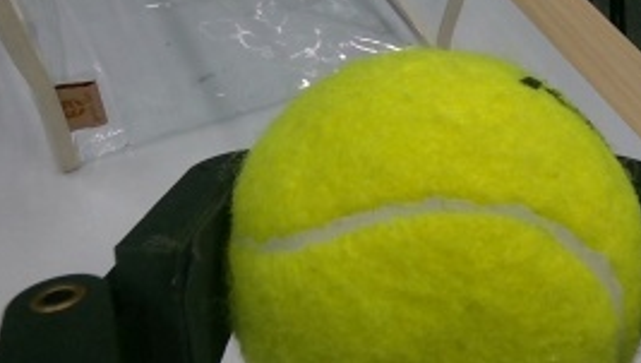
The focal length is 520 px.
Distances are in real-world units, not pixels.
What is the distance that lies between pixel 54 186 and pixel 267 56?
146 millimetres

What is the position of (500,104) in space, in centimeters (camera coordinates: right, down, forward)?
(2.3, -1.0, 6.5)

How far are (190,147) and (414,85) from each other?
0.253 metres

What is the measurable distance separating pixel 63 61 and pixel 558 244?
0.337 meters

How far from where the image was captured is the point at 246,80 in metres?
0.335

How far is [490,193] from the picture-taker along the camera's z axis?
0.060 meters

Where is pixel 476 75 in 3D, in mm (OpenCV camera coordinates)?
(21, -14, 69)

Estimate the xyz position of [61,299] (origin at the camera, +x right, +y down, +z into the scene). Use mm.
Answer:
(-32, 15, 70)

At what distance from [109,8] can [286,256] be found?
344 millimetres

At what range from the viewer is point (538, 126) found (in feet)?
0.211

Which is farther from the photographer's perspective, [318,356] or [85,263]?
[85,263]

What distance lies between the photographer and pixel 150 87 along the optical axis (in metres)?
0.327

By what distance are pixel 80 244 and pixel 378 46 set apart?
220 millimetres

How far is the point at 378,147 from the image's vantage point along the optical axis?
6.4 cm

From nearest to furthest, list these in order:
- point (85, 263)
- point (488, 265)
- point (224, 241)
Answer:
point (488, 265) → point (224, 241) → point (85, 263)

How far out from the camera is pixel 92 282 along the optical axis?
70 millimetres

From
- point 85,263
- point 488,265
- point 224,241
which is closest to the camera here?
point 488,265

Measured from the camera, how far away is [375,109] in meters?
0.067

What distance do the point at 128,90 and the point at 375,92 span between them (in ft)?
0.937

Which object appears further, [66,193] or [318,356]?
[66,193]

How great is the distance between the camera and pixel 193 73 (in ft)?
1.097

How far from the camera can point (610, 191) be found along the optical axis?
0.209 ft

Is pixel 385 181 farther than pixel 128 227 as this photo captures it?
No
